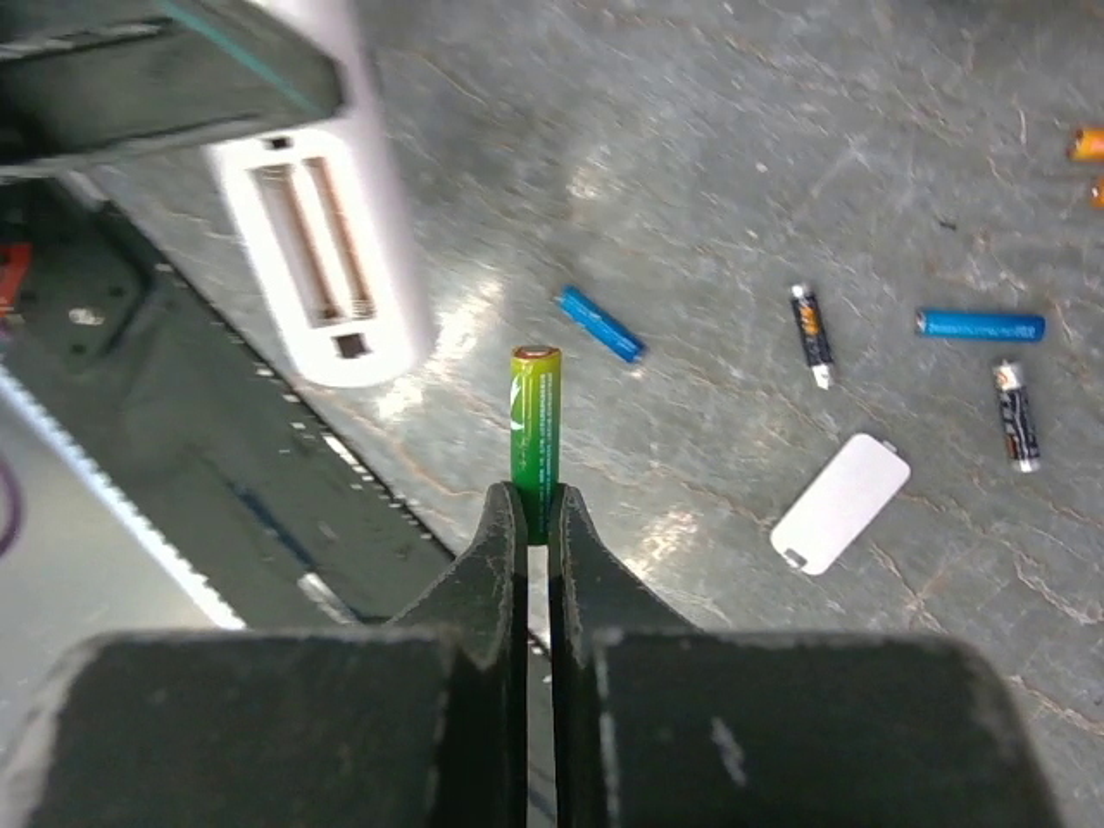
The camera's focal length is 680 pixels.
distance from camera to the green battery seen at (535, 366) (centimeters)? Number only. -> 13.3
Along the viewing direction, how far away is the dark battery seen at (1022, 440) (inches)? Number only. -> 10.0
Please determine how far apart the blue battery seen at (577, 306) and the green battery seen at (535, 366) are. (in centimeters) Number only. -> 15.8
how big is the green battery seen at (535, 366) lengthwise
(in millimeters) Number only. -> 42
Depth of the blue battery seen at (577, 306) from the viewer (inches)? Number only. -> 11.3
